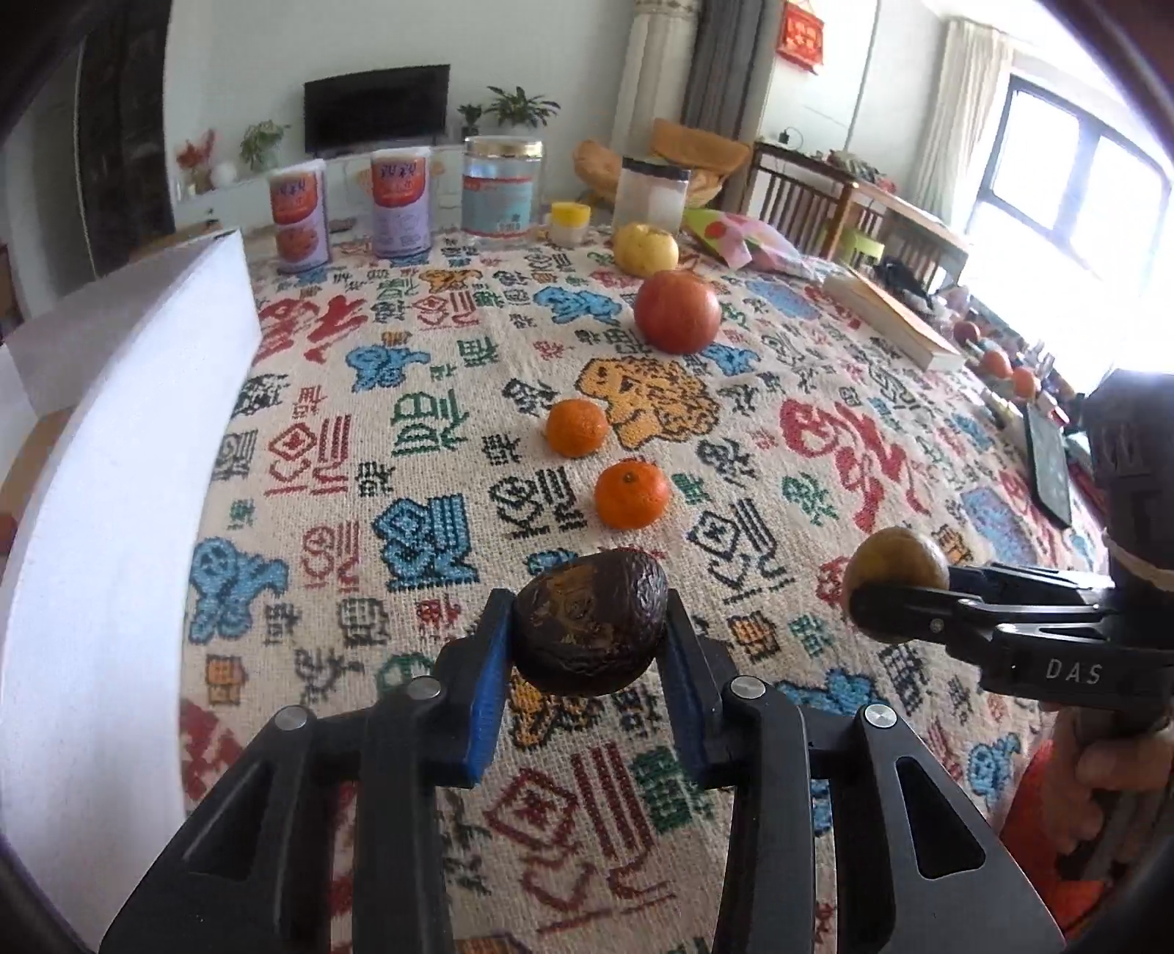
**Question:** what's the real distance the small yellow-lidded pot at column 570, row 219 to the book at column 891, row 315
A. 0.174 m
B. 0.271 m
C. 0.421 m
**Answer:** C.

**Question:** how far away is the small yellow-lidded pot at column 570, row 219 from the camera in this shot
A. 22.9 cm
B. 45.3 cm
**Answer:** B.

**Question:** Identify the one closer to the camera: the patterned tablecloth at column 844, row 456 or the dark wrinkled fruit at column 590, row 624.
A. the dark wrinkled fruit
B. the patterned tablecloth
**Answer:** A.

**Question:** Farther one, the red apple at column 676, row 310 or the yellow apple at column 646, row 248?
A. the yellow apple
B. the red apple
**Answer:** A.

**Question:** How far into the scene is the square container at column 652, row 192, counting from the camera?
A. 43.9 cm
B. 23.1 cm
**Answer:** A.

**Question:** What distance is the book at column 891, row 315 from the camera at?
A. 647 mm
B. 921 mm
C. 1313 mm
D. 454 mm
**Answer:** D.

